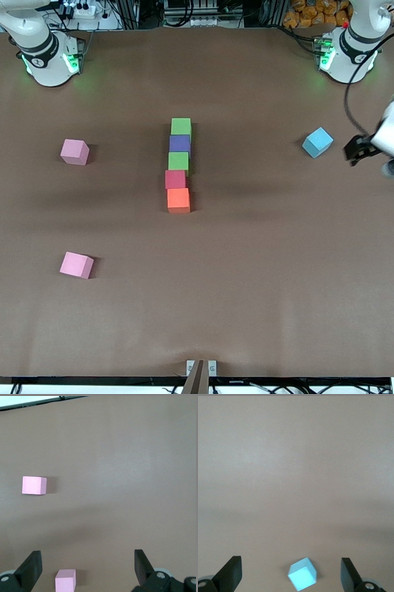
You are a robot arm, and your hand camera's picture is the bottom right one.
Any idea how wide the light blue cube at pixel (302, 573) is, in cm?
approximately 8.4 centimeters
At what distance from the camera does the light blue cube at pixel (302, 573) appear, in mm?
approximately 484 millimeters
